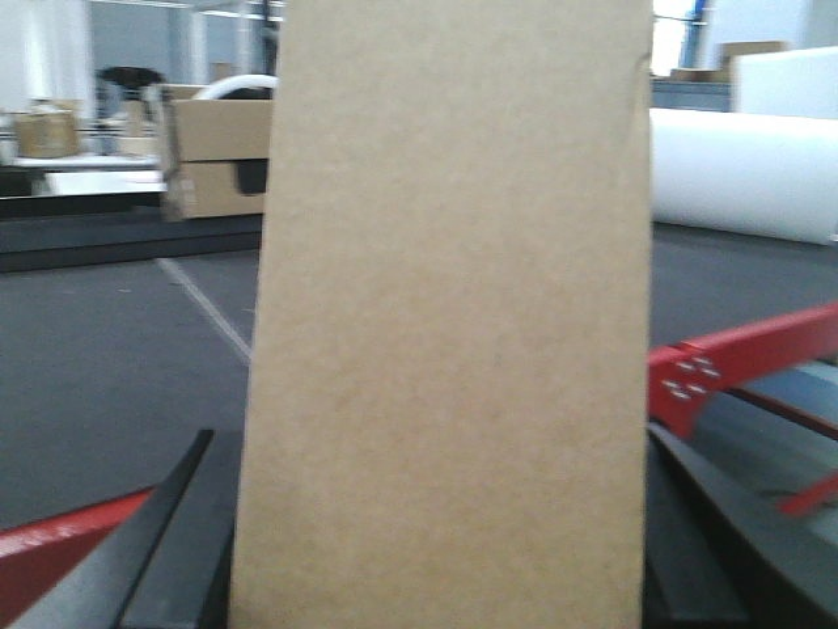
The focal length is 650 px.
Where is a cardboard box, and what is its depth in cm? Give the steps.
Position in the image: (445, 262)
Edge pixels: (256, 309), (648, 319)
Apparent size = sqrt((648 - 256)^2 + (319 - 309)^2) = 392 px
Physical size ≈ 5.1 cm
Distance from the camera = focal length * physical size / apparent size = 650 * 5.1 / 392 = 8.5 cm
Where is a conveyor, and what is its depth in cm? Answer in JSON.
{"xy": [119, 355], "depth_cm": 90.3}
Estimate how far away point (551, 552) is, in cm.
8.1
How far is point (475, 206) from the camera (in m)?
0.084
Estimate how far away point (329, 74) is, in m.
0.087
